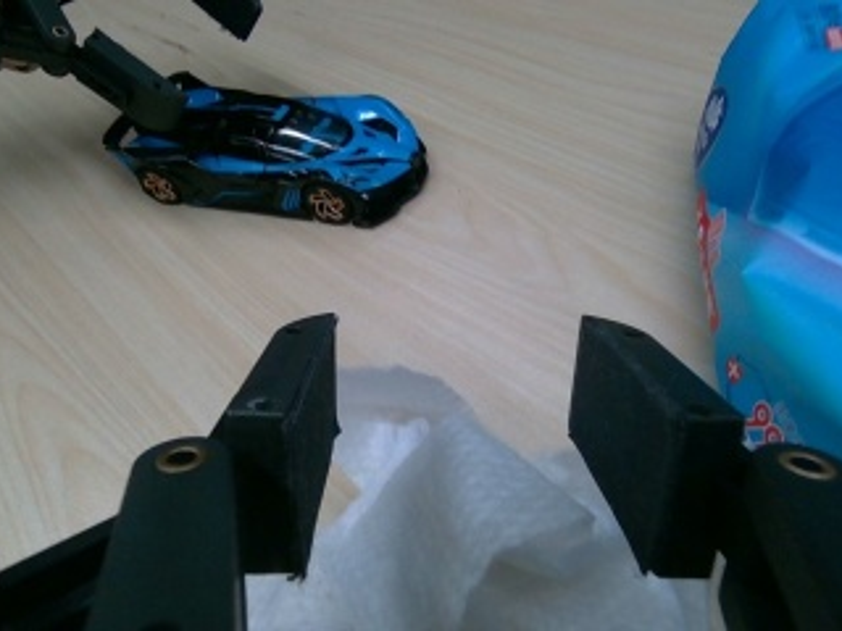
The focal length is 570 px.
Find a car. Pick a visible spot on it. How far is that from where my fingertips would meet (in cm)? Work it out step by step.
Where the fingertips would meet: at (444, 359), depth ~ 11.2 cm
Car: at (317, 159), depth ~ 24.9 cm
Ahead = object depth - fingertip depth = 24.9 - 11.2 = 13.7 cm
Right of the fingertips ~ -4.4 cm
Down from the fingertips ~ -7.7 cm
Distance = sqrt(ahead**2 + right**2 + down**2) = sqrt(13.7**2 + (-4.4)**2 + (-7.7)**2) = 16.3 cm
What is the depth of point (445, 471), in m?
0.164
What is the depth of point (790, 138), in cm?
16.1
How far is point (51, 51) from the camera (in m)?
0.208
